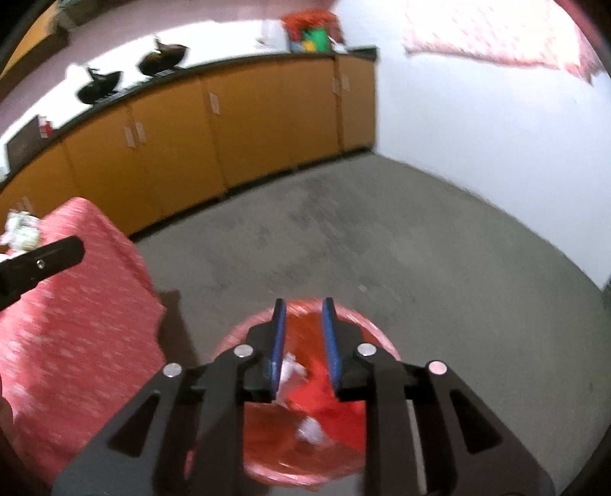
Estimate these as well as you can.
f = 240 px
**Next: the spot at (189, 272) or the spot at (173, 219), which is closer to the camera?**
the spot at (189, 272)

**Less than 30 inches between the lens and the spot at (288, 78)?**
no

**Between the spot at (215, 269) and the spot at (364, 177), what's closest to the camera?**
the spot at (215, 269)

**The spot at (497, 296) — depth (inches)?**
around 23.8 inches

